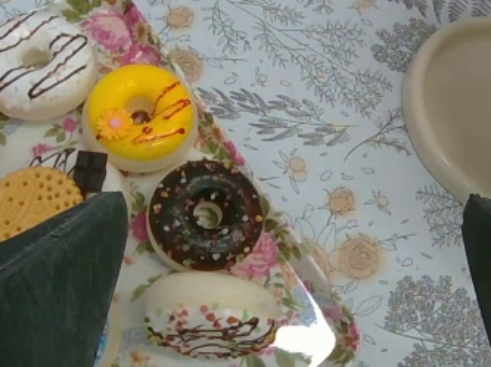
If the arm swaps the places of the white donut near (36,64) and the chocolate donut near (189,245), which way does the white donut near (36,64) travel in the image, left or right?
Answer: right
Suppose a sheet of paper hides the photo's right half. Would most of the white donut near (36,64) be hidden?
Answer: no
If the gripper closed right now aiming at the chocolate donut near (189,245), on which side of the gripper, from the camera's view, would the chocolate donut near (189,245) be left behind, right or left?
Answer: left
